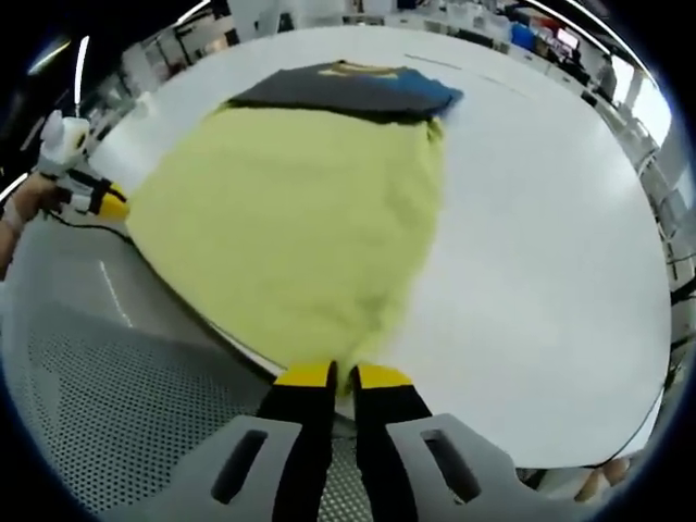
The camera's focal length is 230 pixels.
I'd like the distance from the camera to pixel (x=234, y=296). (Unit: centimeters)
13.7 centimeters
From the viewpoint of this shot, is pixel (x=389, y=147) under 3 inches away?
nope
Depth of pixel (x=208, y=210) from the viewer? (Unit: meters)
0.172 meters
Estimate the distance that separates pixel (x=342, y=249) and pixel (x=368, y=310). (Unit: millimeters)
41 millimeters
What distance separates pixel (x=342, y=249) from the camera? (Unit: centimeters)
14.1 centimeters
